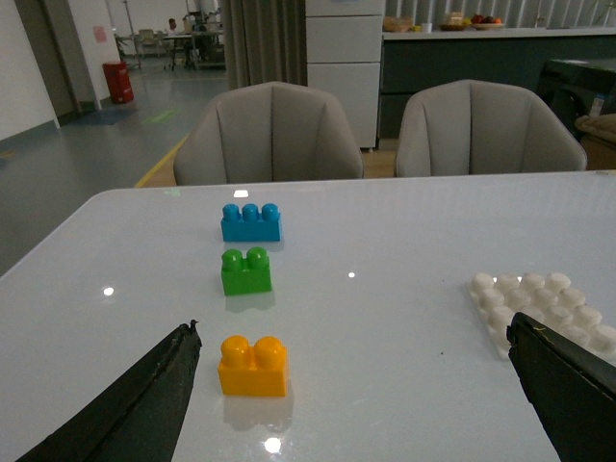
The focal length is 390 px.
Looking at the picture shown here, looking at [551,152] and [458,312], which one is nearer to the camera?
[458,312]

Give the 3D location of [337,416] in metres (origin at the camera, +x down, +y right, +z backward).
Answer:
(0.170, 0.027, -0.362)

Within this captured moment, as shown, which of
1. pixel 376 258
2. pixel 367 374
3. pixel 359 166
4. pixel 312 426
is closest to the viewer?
pixel 312 426

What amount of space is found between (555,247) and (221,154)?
76.4cm

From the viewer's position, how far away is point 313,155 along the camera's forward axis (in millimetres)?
975

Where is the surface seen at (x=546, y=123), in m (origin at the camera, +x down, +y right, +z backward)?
(-0.283, 0.595, -0.953)

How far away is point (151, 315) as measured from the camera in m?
0.497

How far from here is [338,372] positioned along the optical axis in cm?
40.6

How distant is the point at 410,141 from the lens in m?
0.944

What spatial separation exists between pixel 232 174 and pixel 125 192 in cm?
26.4

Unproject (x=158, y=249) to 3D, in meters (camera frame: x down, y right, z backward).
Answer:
(0.022, -0.251, -0.641)

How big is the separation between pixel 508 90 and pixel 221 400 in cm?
99.7

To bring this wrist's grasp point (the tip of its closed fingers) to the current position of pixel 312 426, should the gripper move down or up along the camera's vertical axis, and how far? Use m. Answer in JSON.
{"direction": "down", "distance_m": 0.154}

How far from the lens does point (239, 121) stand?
3.190 feet

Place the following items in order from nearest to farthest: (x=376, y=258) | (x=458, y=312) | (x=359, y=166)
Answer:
(x=458, y=312) < (x=376, y=258) < (x=359, y=166)

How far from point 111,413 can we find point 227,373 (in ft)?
1.046

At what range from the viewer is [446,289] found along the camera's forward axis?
20.67 inches

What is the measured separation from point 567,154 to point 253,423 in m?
0.974

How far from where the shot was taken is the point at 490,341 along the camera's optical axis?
1.437ft

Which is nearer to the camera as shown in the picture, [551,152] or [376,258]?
[376,258]

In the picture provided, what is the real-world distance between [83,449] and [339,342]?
1.317ft

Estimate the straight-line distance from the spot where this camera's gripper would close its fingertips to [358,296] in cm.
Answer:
42.3

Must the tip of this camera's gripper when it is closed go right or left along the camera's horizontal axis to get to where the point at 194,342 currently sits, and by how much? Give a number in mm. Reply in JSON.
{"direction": "left", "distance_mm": 38}

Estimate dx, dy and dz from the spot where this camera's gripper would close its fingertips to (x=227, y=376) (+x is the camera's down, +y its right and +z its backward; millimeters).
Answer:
(114, -87, -268)

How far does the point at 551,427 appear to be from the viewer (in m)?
0.085

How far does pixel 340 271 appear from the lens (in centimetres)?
56.9

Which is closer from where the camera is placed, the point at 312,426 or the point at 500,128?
the point at 312,426
